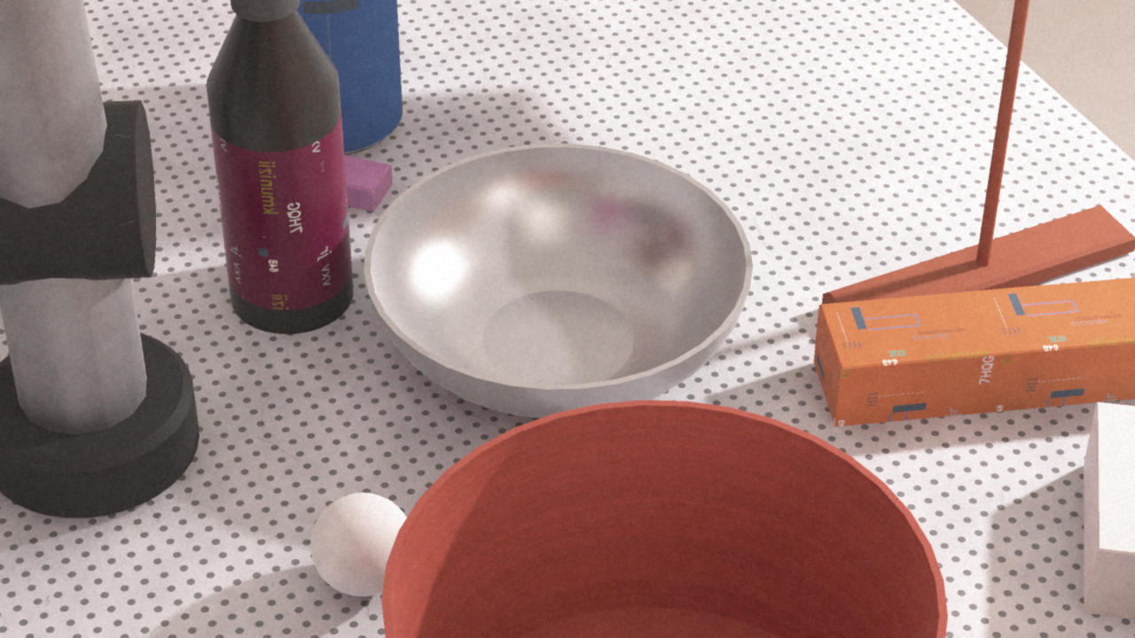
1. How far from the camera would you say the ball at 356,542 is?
97.2 cm
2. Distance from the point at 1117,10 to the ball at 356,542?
181.8 cm
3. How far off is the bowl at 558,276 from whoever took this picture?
115.2 cm
